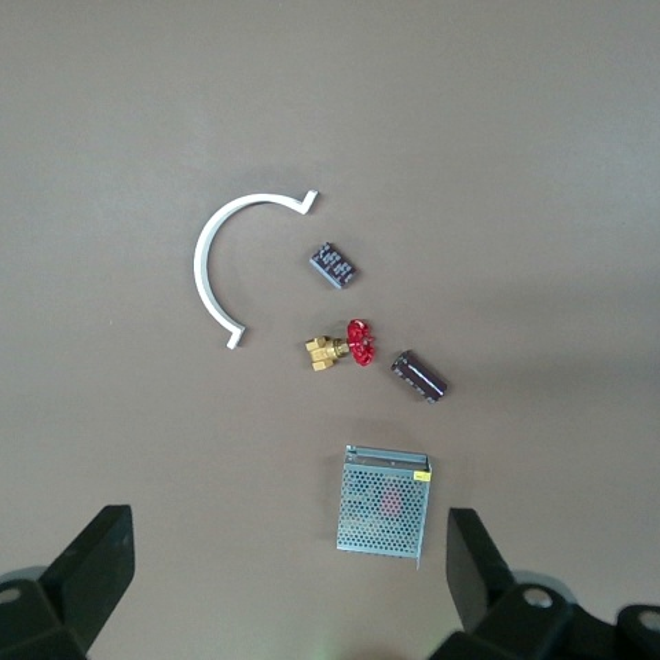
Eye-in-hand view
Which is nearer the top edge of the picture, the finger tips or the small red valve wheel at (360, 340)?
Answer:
the small red valve wheel at (360, 340)
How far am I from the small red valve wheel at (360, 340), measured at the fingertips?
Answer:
~41.8 cm
